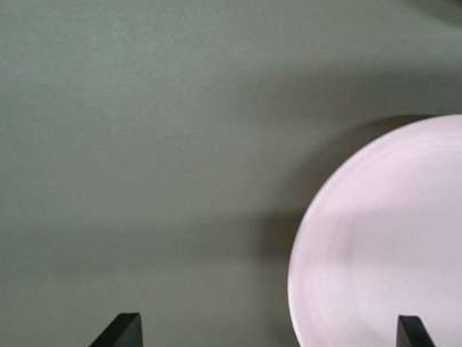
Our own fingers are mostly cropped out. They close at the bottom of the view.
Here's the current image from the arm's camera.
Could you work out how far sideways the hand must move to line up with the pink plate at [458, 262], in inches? 4.5 in to the right
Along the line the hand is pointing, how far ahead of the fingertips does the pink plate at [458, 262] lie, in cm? 11.8 cm
